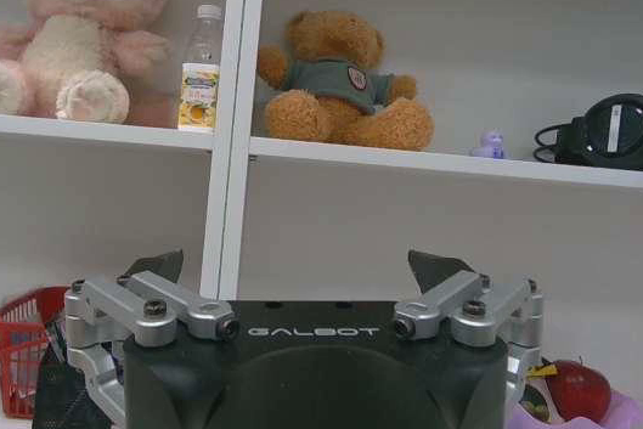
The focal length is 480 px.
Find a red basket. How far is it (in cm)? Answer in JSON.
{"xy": [18, 346], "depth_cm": 52.8}
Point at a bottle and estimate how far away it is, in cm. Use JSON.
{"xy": [208, 52], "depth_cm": 61.8}
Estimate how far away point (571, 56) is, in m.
0.780
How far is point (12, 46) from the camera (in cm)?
61.0
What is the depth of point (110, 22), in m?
0.636
